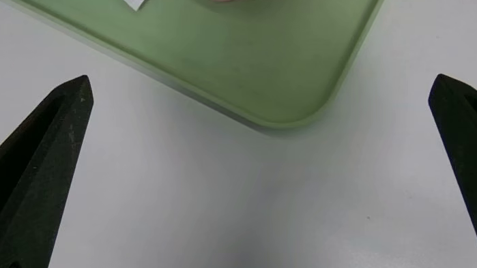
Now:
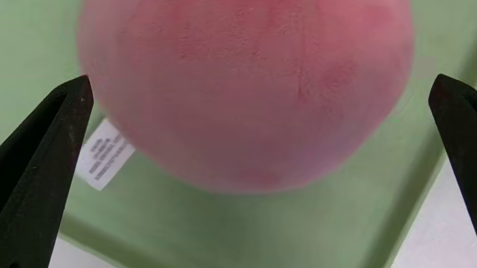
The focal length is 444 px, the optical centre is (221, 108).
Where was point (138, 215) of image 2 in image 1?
[161, 38]
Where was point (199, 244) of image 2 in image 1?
[206, 59]
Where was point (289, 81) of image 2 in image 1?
out of view
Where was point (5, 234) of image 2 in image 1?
on the gripper
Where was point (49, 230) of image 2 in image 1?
on the gripper
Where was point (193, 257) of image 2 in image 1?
[200, 69]
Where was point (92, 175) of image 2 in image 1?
out of view
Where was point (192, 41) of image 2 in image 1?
out of view
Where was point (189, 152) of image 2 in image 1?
out of view
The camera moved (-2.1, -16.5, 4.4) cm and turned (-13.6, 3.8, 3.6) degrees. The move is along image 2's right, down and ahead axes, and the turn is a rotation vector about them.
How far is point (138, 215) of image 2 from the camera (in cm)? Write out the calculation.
In image 1: (161, 38)
Lens distortion: small
Corrected for the turn = (161, 38) rotated by (13.6, -3.8, -3.6) degrees = (117, -73)
Shift in y = -73 - 215 = -288 px
Pixels from centre = -73 - 108 = -181 px
Depth = (focal length * move down - pixels from centre * move ahead) / shift = (444 * (-16.5) - (-181) * 4.4) / (-288) = (-7326 - (-796.4)) / (-288) = -6529.6 / (-288) = 22.7 cm
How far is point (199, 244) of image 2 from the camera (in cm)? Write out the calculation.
In image 1: (206, 59)
Lens distortion: small
Corrected for the turn = (206, 59) rotated by (13.6, -3.8, -3.6) degrees = (168, -51)
Shift in y = -51 - 244 = -295 px
Pixels from centre = -51 - 108 = -159 px
Depth = (focal length * move down - pixels from centre * move ahead) / shift = (444 * (-16.5) - (-159) * 4.4) / (-295) = (-7326 - (-699.6)) / (-295) = -6626.4 / (-295) = 22.5 cm
